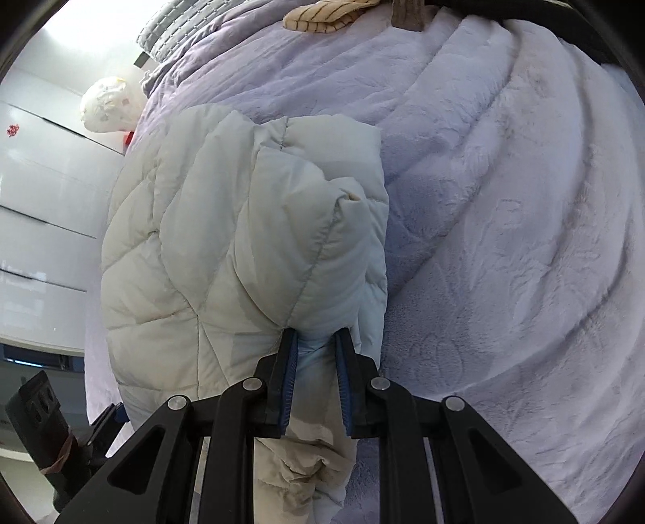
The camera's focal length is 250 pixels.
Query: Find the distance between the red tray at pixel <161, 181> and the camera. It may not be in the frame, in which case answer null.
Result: null
